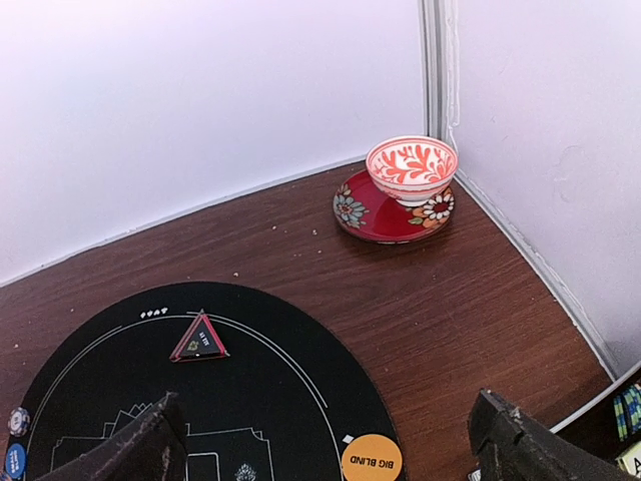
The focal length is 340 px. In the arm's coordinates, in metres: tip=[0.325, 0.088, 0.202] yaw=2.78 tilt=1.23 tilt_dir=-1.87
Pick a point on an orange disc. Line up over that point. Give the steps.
Orange disc: pixel (373, 458)
Spot straight below the gripper: (375, 477)
Error right in the image: about -0.001 m
Error up in the image: about 0.017 m
Image right, in the arm's axes = (cos(yaw), sin(yaw)) = (cos(2.78), sin(2.78)) = (-0.935, 0.354)
Image up, in the arm's axes = (-sin(yaw), cos(yaw)) = (-0.354, -0.935)
Move = error right * image right + error up * image up = -0.001 * (-0.935, 0.354) + 0.017 * (-0.354, -0.935) = (-0.005, -0.016) m
New position = tip + move = (0.325, 0.088) + (-0.005, -0.016) = (0.320, 0.072) m
Length of the move = sqrt((-0.005)^2 + (-0.016)^2) = 0.017 m
Lined up before moving (within 0.02 m)? 0.017 < 0.02, so yes
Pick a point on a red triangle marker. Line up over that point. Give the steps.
Red triangle marker: pixel (201, 343)
Spot straight below the gripper: (375, 477)
Error right in the image: about -0.170 m
Error up in the image: about 0.137 m
Image right, in the arm's axes = (cos(yaw), sin(yaw)) = (cos(2.78), sin(2.78)) = (-0.935, 0.354)
Image up, in the arm's axes = (-sin(yaw), cos(yaw)) = (-0.354, -0.935)
Move = error right * image right + error up * image up = -0.170 * (-0.935, 0.354) + 0.137 * (-0.354, -0.935) = (0.110, -0.188) m
New position = tip + move = (0.325, 0.088) + (0.110, -0.188) = (0.435, -0.100) m
Length of the move = sqrt(0.110^2 + (-0.188)^2) = 0.218 m
Lined up before moving (within 0.02 m)? 0.218 >= 0.02, so no
